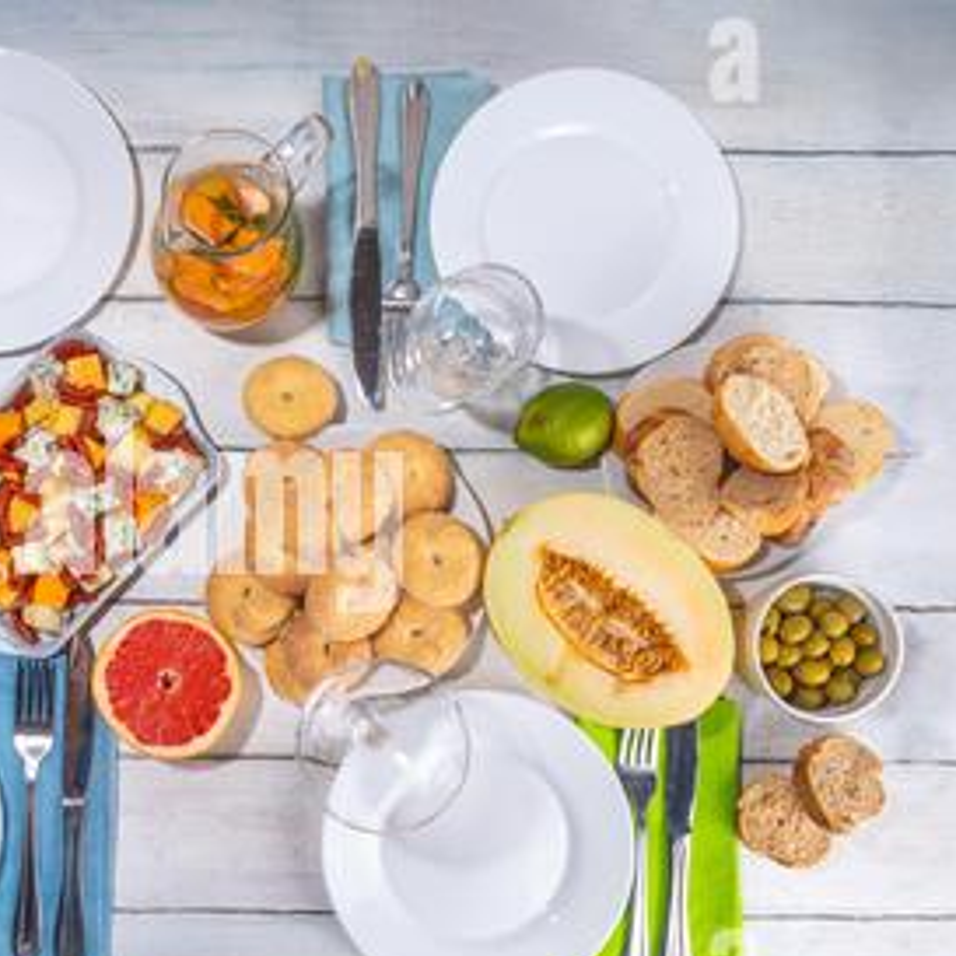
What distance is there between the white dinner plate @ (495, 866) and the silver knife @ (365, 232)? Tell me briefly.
I'd say 0.45 meters.
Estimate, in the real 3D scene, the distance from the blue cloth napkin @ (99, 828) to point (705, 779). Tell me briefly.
They're about 0.42 meters apart.
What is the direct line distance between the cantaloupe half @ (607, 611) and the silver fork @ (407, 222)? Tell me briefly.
0.31 meters or so.
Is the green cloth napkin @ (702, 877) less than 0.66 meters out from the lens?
No
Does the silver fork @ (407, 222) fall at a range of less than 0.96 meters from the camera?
No
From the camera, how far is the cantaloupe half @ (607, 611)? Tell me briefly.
It's 1.44 meters away.
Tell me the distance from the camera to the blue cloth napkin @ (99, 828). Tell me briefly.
1.52 meters from the camera.
